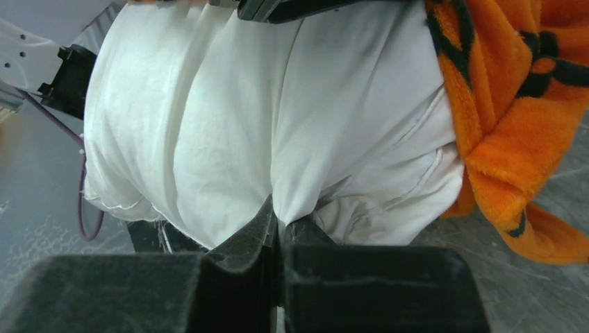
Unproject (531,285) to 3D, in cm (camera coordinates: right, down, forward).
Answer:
(20.1, 10.4, 25.8)

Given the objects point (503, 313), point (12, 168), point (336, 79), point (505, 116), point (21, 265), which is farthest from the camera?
point (12, 168)

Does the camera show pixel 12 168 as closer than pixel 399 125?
No

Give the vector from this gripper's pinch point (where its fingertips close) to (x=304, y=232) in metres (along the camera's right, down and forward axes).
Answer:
(0.007, 0.002, -0.054)

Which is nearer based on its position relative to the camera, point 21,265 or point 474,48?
point 474,48

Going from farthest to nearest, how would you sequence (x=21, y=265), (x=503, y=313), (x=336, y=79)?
(x=21, y=265) > (x=503, y=313) > (x=336, y=79)

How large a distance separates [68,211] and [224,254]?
0.560 metres

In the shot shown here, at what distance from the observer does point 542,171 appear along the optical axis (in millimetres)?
133

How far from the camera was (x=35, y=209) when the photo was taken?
20.85 inches

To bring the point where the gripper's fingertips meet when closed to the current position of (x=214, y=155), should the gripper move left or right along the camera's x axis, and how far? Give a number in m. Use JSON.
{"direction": "left", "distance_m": 0.036}

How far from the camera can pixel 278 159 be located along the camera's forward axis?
12.1 centimetres

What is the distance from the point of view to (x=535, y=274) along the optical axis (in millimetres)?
259

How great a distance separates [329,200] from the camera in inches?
5.35

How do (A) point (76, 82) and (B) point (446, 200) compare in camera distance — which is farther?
(A) point (76, 82)

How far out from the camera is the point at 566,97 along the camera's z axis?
146 mm

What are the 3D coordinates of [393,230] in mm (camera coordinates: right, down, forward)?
(44, 31, 140)

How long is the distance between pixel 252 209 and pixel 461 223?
0.232 m

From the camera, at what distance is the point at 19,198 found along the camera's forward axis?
1.826ft

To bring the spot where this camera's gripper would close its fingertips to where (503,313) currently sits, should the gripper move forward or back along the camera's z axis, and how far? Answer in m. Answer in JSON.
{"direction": "forward", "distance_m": 0.110}

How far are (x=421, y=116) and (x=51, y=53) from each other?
0.422 meters

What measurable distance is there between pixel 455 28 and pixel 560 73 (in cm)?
6.7

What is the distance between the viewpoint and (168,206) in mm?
174

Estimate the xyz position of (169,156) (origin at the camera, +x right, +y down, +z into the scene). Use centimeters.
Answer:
(-7.2, -0.5, 16.5)

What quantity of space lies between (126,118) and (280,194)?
128 mm

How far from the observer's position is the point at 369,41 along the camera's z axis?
0.128 m

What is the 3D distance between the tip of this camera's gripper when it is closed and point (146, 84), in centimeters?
10.8
